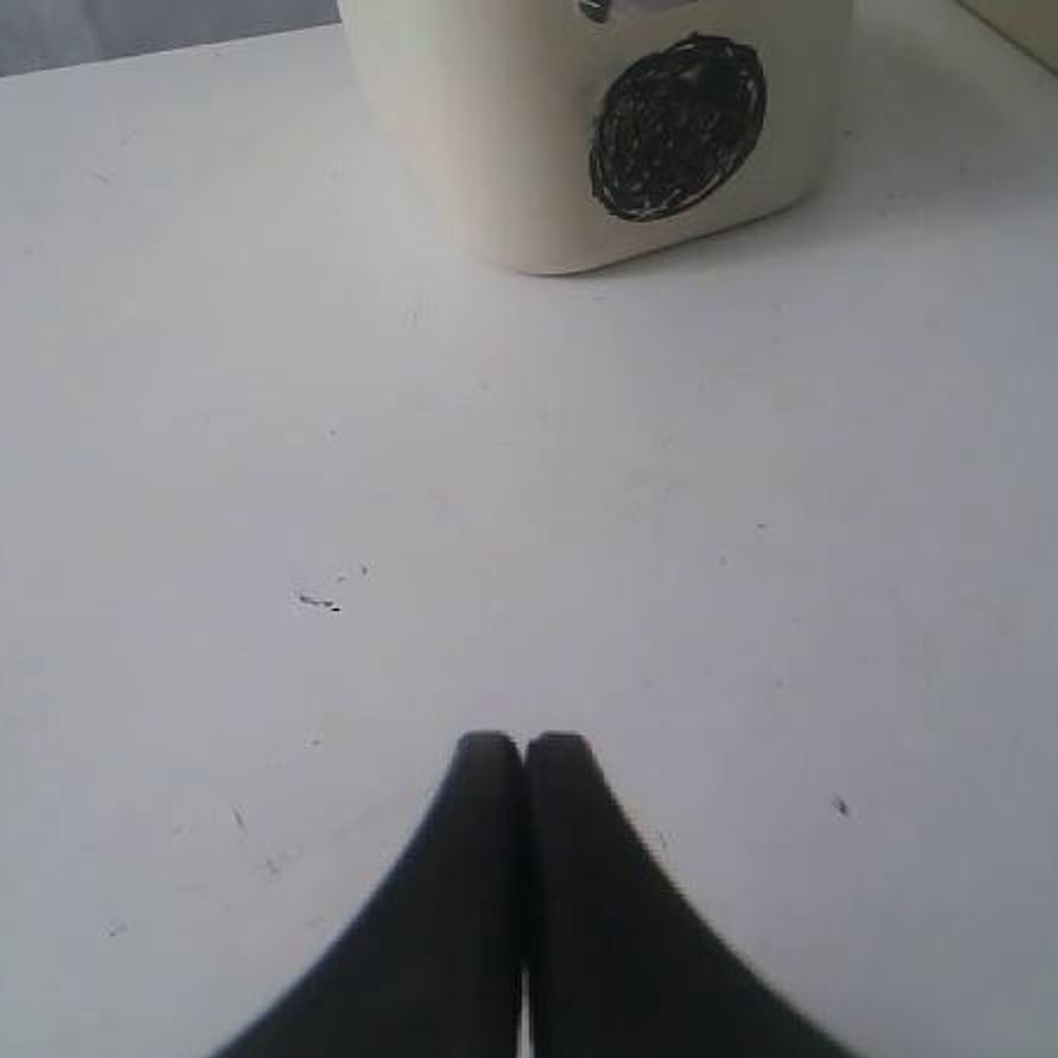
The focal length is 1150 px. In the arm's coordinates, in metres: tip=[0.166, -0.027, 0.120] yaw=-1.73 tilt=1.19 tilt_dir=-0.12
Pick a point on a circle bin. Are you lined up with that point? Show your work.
Circle bin: at (584, 139)
Going straight down, the gripper lands: below the image
Gap right in the image ≈ 0.017 m
Gap up in the image ≈ 0.289 m
Image right, in the arm's axes = (cos(yaw), sin(yaw)) = (cos(-1.73), sin(-1.73)) = (-0.159, -0.987)
Image up, in the arm's axes = (-sin(yaw), cos(yaw)) = (0.987, -0.159)
Move = gap right × image right + gap up × image up = 0.017 × (-0.159, -0.987) + 0.289 × (0.987, -0.159) = (0.283, -0.063) m
New position = tip + move = (0.166, -0.027) + (0.283, -0.063) = (0.449, -0.090) m
Distance to move = √(0.283² + (-0.063)²) = 0.290 m
Lined up (within 0.02 m)? 0.290 ≥ 0.02, so no
